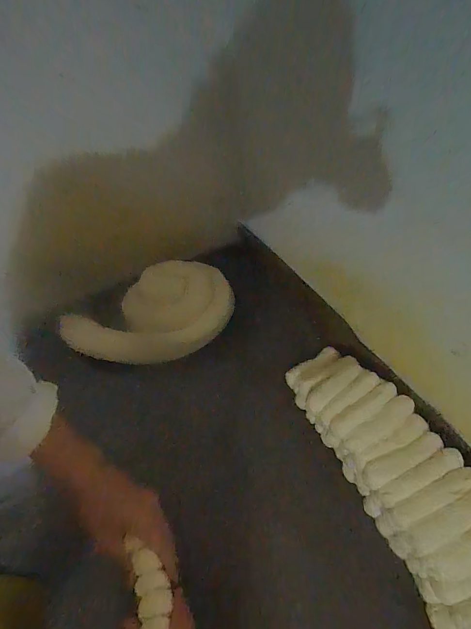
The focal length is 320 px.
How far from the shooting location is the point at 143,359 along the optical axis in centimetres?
69.3

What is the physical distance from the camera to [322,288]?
82.3 cm

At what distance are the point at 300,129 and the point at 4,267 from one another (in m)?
0.65

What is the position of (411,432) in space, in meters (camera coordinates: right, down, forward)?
(0.251, 0.168, 0.454)

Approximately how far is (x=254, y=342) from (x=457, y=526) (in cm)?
44.1

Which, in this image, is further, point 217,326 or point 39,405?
point 217,326

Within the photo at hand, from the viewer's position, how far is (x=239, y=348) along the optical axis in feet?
2.31

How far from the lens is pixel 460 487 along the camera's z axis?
1.307ft

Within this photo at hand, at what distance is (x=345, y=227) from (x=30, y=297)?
662 mm

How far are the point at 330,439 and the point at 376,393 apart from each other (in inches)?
3.94

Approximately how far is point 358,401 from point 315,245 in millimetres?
366

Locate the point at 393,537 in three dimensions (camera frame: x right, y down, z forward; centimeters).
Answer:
(20.9, 29.5, 42.1)

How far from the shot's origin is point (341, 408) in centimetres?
48.9

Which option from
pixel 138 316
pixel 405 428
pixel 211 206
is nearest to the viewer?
pixel 405 428

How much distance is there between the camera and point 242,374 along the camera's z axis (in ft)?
2.31

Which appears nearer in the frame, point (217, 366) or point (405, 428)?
point (405, 428)

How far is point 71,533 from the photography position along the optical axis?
425 millimetres

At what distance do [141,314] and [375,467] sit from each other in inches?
20.58

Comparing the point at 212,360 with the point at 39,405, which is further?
the point at 212,360

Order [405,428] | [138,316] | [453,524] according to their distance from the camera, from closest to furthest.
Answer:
1. [453,524]
2. [405,428]
3. [138,316]

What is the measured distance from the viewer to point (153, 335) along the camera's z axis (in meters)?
0.70

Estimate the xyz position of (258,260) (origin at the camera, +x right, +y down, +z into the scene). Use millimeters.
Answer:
(50, -120, 713)

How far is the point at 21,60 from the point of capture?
0.38 metres
